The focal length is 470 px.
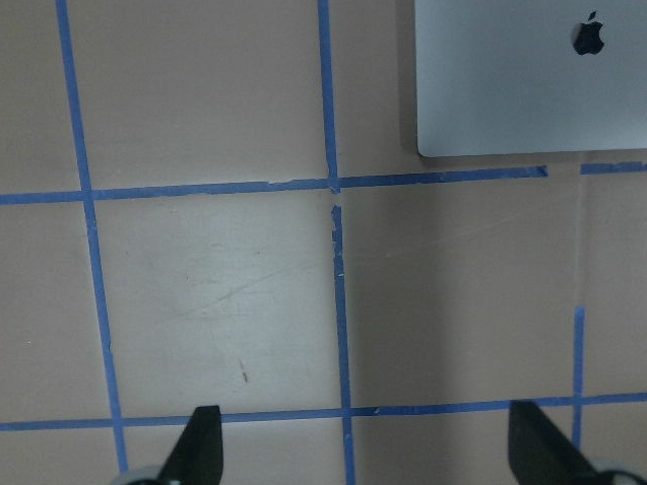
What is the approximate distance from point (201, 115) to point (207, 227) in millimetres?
108

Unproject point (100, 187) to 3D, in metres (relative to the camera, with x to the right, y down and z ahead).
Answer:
(-0.218, -0.054, 0.461)

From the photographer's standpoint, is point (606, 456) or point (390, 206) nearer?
point (390, 206)

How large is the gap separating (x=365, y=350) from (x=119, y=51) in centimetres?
37.5

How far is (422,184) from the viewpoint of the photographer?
0.457 meters

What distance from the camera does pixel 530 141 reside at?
441 millimetres

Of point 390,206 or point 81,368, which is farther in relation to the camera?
point 81,368

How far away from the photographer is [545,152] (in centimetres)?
45.0

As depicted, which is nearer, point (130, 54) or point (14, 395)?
point (130, 54)

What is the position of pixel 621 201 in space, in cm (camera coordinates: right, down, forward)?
(29.0, -4.0, 45.8)

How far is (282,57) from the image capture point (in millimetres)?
439

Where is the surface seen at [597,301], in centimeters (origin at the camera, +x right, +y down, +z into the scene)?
(27.8, 6.0, 47.5)

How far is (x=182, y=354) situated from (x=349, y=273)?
0.193 m

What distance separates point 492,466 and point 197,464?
1.571 feet

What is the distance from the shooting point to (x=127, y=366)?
1.610 ft

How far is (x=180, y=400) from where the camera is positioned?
49.6 cm

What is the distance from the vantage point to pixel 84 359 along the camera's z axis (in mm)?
490

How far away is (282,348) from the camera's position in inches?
19.15

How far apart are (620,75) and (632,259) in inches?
7.00

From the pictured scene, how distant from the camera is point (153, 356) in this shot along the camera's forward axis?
1.603ft

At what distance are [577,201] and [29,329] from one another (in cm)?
56.5
